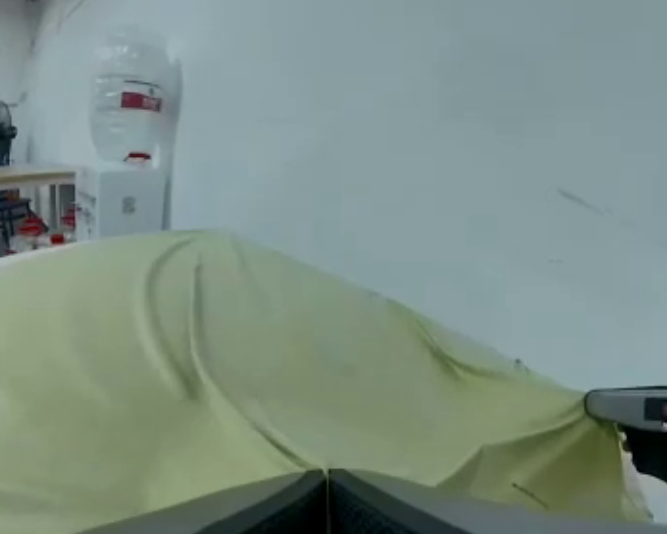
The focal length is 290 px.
Operator: ok so the surface at (x=291, y=314) and the surface at (x=454, y=156), which one is further away from the camera in this shot
Robot: Of the surface at (x=291, y=314) and the surface at (x=454, y=156), the more remote from the camera is the surface at (x=454, y=156).
Operator: ok so the surface at (x=287, y=319) and the surface at (x=364, y=143), which one is further away from the camera in this shot
Robot: Of the surface at (x=287, y=319) and the surface at (x=364, y=143), the more remote from the camera is the surface at (x=364, y=143).
Operator: Compute the depth of the surface at (x=471, y=319) in camera coordinates. Roughly is fine.
Robot: The camera sees the surface at (x=471, y=319) at a depth of 638 mm.
Operator: i need the depth for the surface at (x=377, y=135)
Roughly is fine.
Robot: The range from the camera to the surface at (x=377, y=135) is 695 mm.
